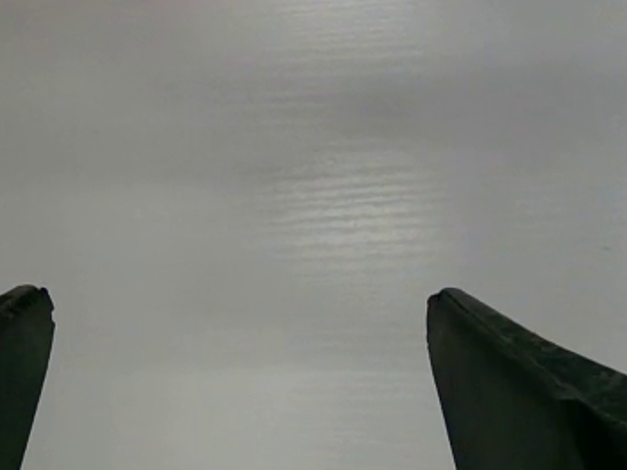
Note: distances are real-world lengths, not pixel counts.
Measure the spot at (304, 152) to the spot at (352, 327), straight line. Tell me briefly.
Estimated: 65 millimetres.
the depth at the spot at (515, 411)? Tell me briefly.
99 millimetres.
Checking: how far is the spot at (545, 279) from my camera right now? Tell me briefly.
It's 228 millimetres away.
